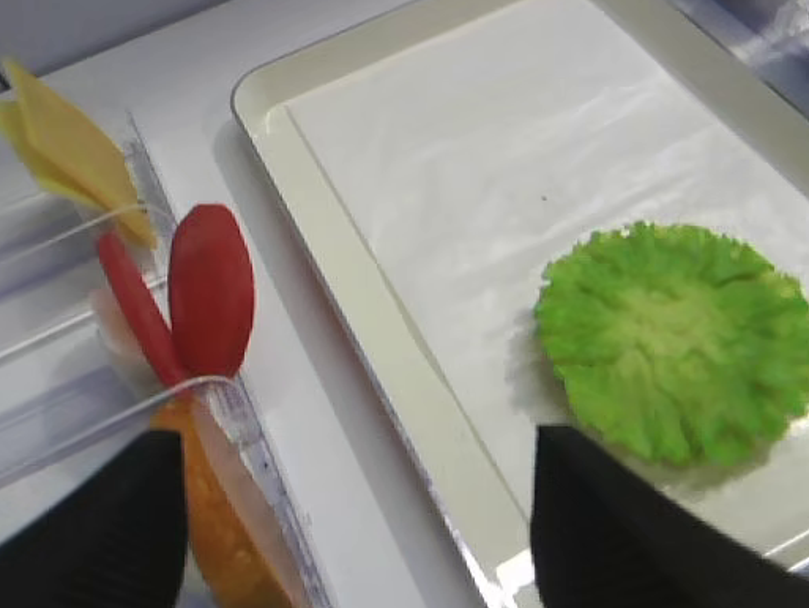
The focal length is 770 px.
claw tip to the tomato slices at 197,302 distance:
24.2 centimetres
